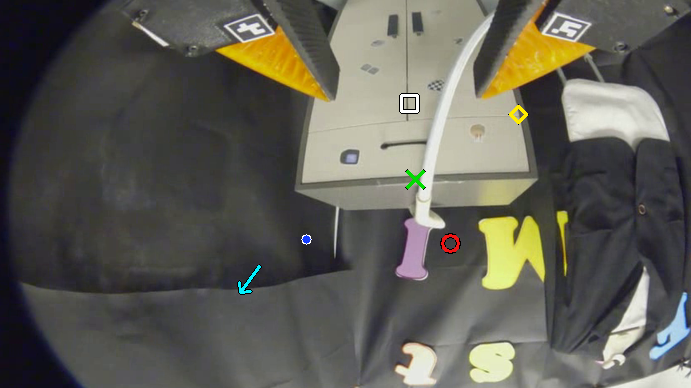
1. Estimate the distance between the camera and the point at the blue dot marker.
approximately 97.3 cm
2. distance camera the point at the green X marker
approximately 50.2 cm
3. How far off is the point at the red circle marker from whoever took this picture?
approximately 97.6 cm
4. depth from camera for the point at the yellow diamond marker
approximately 45.4 cm
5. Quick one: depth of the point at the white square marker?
approximately 55.2 cm
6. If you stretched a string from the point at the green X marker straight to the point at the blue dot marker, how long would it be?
approximately 59.2 cm
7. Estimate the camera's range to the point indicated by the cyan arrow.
approximately 60.3 cm
